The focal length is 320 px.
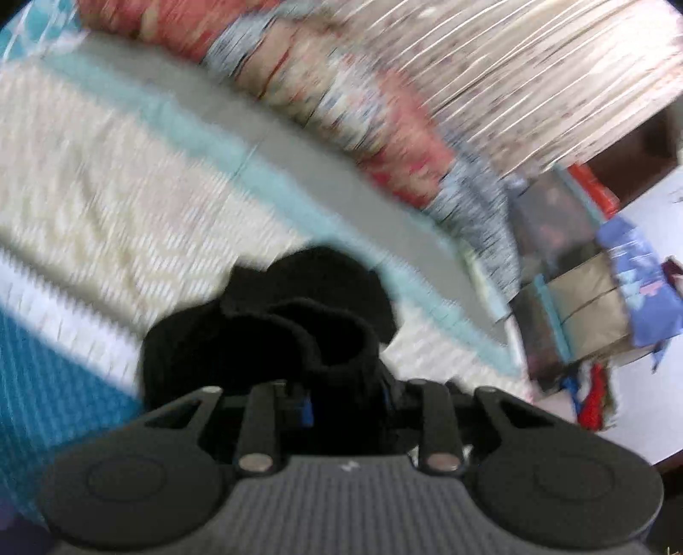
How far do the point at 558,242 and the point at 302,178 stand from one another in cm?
106.9

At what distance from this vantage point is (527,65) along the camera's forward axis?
35.50 inches

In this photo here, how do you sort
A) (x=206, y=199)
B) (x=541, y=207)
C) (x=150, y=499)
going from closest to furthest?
(x=150, y=499) → (x=206, y=199) → (x=541, y=207)

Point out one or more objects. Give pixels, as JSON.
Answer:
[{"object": "black pants", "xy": [273, 337]}]

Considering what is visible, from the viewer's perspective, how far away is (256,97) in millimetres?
521

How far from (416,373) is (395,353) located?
0.161ft

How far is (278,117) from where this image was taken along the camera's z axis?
56.3cm

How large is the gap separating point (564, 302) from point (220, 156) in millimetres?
1061

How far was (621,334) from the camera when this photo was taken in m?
0.696

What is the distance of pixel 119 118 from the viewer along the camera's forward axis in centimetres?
29.5

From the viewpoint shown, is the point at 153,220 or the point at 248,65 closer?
the point at 153,220

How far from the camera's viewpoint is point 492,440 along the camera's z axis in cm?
6.7

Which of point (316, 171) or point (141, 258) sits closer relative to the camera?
point (141, 258)

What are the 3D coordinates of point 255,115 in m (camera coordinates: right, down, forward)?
(-0.175, -0.336, 0.514)

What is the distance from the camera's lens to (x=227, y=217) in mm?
366

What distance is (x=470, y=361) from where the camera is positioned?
0.626 meters

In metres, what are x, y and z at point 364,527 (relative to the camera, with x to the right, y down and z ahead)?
(0.002, 0.038, 0.042)

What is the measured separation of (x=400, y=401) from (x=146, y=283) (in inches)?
9.92
